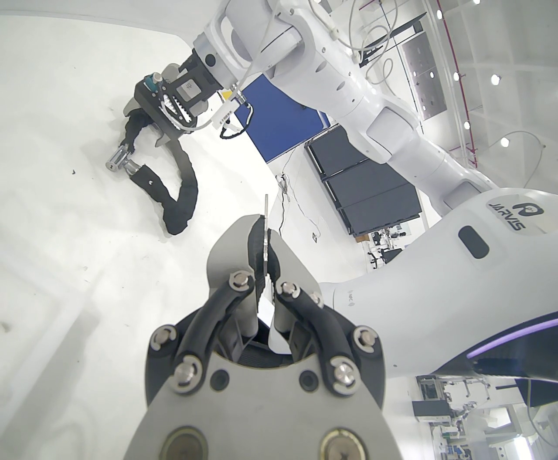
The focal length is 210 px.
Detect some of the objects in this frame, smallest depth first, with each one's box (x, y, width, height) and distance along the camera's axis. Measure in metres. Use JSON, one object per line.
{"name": "blue board", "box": [235, 75, 95, 87], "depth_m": 1.157}
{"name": "black folding panel", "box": [307, 127, 115, 109], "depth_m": 4.350}

